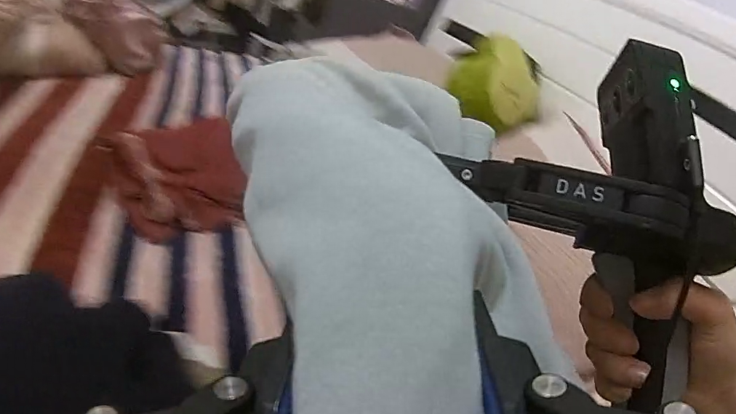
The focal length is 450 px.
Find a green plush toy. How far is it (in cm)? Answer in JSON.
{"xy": [497, 89], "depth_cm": 97.3}
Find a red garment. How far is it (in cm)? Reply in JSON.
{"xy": [180, 169], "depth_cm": 58.9}
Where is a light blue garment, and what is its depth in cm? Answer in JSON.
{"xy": [369, 278], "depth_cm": 10.6}
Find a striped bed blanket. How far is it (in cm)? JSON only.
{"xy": [28, 147], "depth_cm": 55.9}
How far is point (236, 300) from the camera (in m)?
0.493
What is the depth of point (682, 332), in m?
0.181
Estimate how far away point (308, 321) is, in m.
0.100
